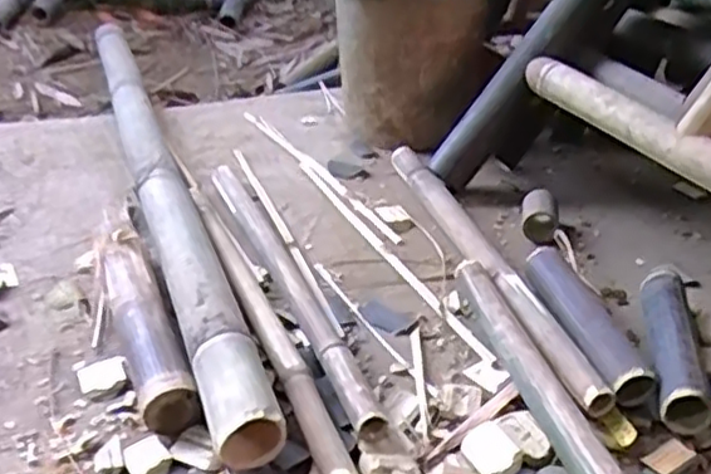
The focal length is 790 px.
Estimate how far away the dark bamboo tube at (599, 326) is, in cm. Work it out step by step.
Endpoints: (534, 250), (646, 400)
Physical span ≈ 23.2 cm
Apparent span = √((646 - 534)² + (400 - 250)²) = 187 px
Depth = focal length × physical span / apparent span = 790 × 23.2 / 187 = 98.0 cm
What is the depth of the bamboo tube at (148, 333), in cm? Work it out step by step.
Endpoints: (114, 231), (177, 435)
Physical span ≈ 25.8 cm
Apparent span = √((177 - 114)² + (435 - 231)²) = 214 px
Depth = focal length × physical span / apparent span = 790 × 25.8 / 214 = 95.2 cm
